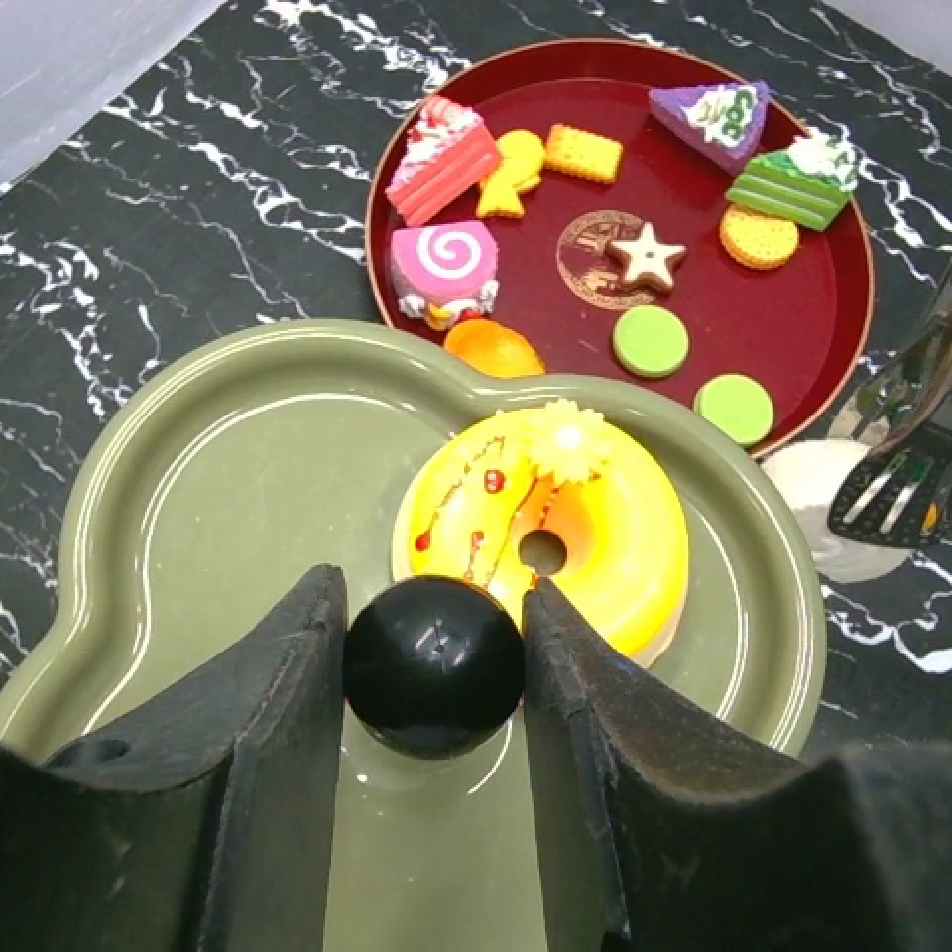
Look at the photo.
Of the yellow donut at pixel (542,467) and the dark-red plate at pixel (776,322), which would the gripper's fingertips have to travel a shorter distance to reach?
Options: the yellow donut | the dark-red plate
=> the yellow donut
Hey, in this wrist-cam shot, is the black knob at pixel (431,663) down or up from the dark-red plate at pixel (776,322)?
Options: up | down
=> down
To end up at the yellow donut, does the black knob have to move farther from the camera or closer to it?
Options: farther | closer
=> farther
Look at the dark-red plate at pixel (776,322): is the black knob to its left or its right in the photo?
Options: left | right
=> left
